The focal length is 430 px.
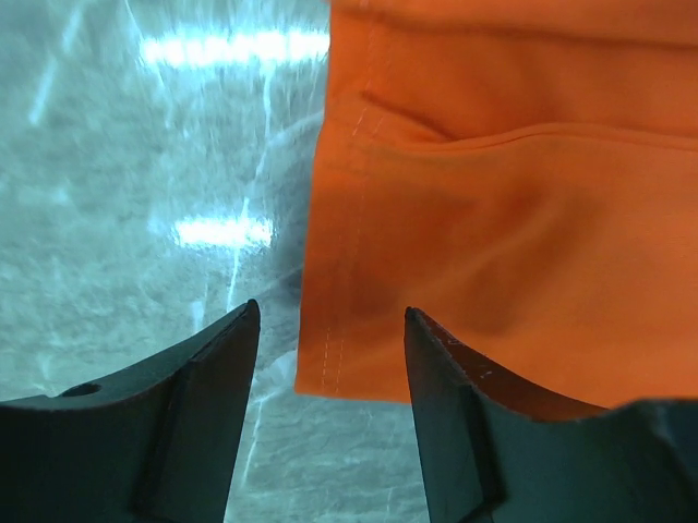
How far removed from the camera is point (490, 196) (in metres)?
0.14

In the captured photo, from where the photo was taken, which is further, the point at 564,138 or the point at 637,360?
the point at 637,360

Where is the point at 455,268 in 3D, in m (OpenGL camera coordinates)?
(0.039, -0.002, -0.156)

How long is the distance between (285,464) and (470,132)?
0.566 ft

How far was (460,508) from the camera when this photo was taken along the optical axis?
0.254ft

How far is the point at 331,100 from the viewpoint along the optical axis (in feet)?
0.45

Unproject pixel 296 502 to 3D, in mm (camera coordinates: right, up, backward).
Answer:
(-27, -123, -219)

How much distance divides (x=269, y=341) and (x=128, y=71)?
111 mm

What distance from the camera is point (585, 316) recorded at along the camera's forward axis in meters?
0.16

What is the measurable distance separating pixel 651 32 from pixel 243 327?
148mm

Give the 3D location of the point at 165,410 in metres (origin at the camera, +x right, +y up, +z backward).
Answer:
(-0.032, -0.026, -0.075)

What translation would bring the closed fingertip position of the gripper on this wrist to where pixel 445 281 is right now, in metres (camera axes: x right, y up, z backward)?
(0.042, 0.011, -0.009)

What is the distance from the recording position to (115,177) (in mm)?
154

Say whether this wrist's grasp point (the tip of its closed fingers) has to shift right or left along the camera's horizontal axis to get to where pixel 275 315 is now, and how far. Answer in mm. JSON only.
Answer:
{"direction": "left", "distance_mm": 23}

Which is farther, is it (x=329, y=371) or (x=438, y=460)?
(x=329, y=371)

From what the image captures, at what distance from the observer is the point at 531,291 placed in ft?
0.52

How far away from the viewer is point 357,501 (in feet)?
0.71

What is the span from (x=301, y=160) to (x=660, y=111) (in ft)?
0.38

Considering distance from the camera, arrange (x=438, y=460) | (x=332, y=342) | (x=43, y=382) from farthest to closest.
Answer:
1. (x=43, y=382)
2. (x=332, y=342)
3. (x=438, y=460)

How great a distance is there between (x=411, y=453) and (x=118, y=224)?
0.16 meters

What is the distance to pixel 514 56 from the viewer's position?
127 mm

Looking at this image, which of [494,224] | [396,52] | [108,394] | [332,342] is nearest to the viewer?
[108,394]

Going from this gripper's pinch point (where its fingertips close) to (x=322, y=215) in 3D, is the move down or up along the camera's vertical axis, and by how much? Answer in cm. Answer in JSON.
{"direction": "up", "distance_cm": 3.5}

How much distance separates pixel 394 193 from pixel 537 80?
56 mm

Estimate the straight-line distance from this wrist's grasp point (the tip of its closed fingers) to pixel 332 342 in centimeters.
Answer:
2.6

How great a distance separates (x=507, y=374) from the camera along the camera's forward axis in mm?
88

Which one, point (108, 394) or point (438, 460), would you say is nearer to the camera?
point (108, 394)
